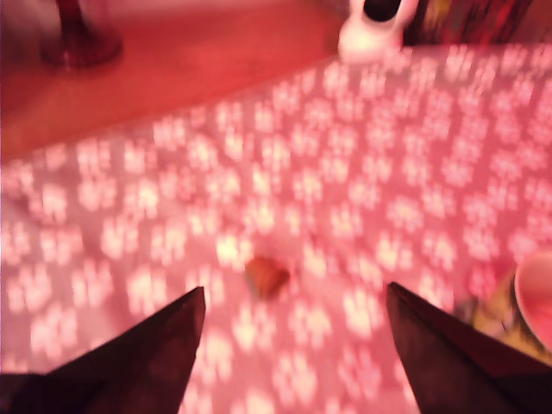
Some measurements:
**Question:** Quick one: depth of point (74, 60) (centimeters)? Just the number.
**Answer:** 44.9

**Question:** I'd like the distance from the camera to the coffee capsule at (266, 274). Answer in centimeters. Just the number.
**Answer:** 30.1

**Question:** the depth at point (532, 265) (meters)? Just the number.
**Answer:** 0.278

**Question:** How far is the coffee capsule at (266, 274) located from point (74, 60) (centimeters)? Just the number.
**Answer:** 34.9

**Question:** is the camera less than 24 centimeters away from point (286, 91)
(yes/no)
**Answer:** No

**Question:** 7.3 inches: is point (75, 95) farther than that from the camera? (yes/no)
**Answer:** Yes

